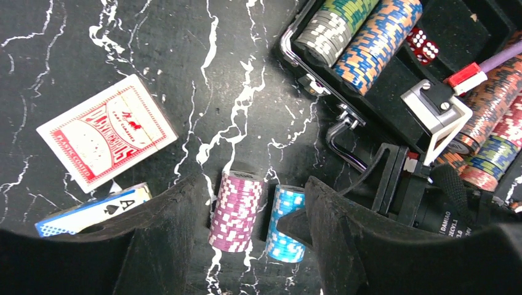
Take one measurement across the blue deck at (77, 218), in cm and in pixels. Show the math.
True size ≈ 9.5 cm
Edges: (38, 233), (150, 193)
Size in the image = sqrt((150 - 38)^2 + (233 - 193)^2) = 119 px
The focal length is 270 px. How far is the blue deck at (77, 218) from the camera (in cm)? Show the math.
Depth = focal length * true size / size in the image = 270 * 9.5 / 119 = 21.6 cm
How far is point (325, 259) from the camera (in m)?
0.11
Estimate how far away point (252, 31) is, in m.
0.26
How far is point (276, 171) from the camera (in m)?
0.28
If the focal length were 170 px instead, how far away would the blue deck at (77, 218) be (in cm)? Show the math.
Depth = focal length * true size / size in the image = 170 * 9.5 / 119 = 13.6 cm
